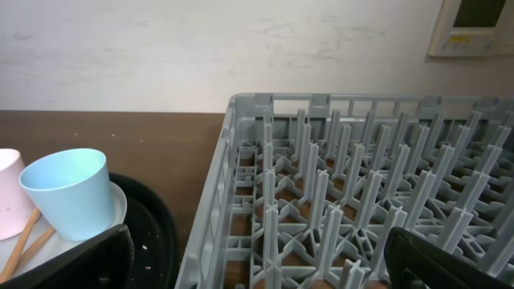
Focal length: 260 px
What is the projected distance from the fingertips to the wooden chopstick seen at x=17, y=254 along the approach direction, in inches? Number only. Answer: 4.2
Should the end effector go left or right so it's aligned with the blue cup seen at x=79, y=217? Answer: left
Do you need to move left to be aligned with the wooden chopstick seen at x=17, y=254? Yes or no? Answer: yes
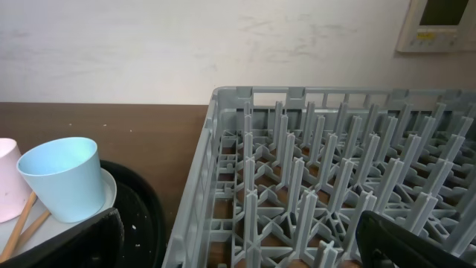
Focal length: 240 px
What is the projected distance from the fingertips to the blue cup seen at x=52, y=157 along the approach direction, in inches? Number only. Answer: 7.1
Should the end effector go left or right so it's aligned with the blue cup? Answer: left
